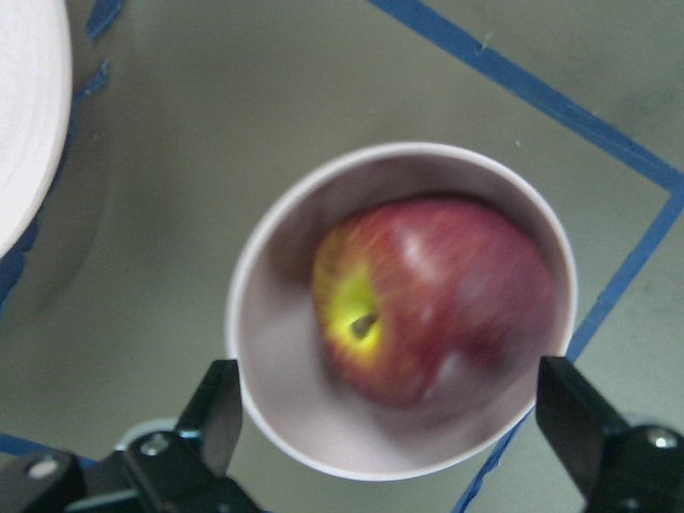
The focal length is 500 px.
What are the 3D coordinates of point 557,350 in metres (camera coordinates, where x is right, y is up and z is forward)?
(0.097, -0.045, 0.236)

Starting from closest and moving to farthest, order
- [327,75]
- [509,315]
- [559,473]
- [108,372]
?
[509,315] → [327,75] → [108,372] → [559,473]

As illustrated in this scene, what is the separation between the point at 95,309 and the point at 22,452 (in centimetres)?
7.9

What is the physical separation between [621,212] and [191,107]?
18.8 centimetres

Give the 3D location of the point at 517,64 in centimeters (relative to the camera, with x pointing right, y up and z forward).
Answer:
(6.6, 7.5, 19.8)

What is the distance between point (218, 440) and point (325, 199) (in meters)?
0.10

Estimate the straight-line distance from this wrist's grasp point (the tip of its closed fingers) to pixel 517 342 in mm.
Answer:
44

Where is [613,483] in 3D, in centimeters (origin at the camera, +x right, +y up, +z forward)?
(4.3, -3.8, 8.2)

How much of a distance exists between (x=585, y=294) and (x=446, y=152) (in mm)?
106

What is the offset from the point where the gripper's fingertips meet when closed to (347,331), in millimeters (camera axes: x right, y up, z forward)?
(-12, 12, 11)

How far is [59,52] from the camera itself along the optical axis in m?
0.15

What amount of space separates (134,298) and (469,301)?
137mm

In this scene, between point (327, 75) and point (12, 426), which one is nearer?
point (327, 75)

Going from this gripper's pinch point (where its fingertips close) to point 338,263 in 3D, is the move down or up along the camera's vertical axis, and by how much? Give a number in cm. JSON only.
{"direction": "up", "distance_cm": 3.6}

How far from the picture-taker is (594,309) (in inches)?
9.38

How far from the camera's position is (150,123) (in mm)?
187

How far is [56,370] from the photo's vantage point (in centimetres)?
21.2

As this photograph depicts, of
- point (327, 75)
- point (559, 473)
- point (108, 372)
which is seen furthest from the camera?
point (559, 473)

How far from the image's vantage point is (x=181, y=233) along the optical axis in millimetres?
201

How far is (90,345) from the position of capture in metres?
0.21

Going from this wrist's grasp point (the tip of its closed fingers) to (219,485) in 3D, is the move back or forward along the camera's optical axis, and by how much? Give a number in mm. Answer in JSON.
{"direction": "back", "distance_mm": 77}

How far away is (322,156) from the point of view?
0.654 ft

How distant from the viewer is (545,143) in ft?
0.69

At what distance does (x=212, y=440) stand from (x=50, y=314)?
0.13 m

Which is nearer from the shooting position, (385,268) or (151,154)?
(385,268)

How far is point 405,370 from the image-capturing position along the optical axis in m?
0.16
